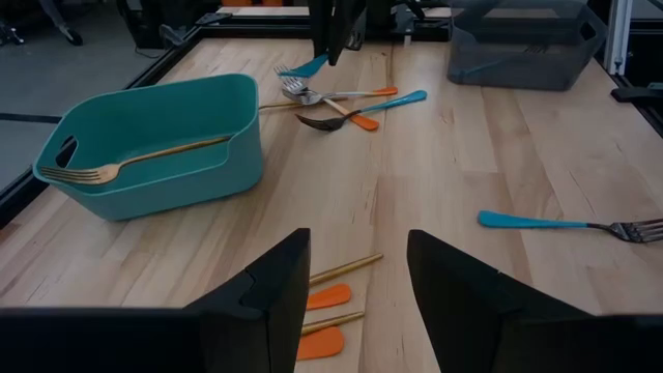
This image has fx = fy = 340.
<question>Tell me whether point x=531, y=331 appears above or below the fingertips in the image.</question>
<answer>below</answer>
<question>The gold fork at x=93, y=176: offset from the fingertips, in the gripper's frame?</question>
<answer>24.3 centimeters to the left, 4.3 centimeters down and 20.9 centimeters forward</answer>
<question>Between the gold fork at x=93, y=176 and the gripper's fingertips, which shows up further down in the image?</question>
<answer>the gripper's fingertips</answer>
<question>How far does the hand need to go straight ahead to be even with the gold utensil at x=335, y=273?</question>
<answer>about 15.4 centimeters</answer>
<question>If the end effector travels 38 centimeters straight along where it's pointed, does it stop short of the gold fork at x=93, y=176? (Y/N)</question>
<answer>N</answer>
